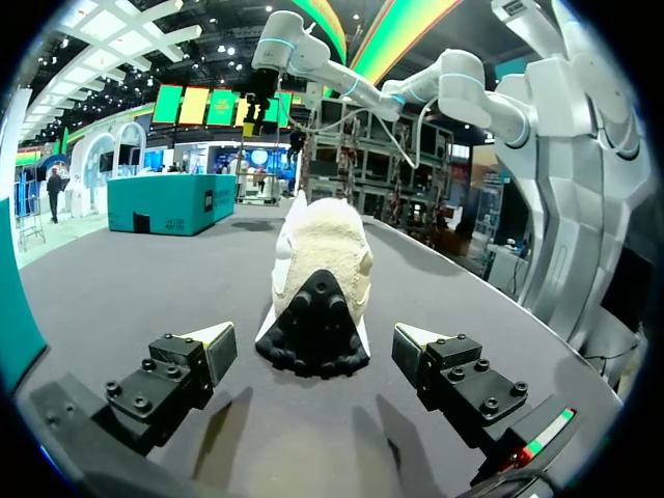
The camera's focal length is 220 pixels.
farther from camera: pixel x=211, y=339 or pixel x=265, y=76?

pixel x=265, y=76

I'd like the distance from the camera to pixel x=414, y=126. Measure in inches.

approx. 85.7 inches

What is the direct line distance between pixel x=176, y=211 and pixel x=211, y=339 (inches)?

approx. 17.7 inches

Which is closer: pixel x=217, y=131, pixel x=176, y=211?

pixel x=176, y=211

Is pixel x=277, y=433 further away from the camera than pixel x=445, y=105? (Y/N)

N

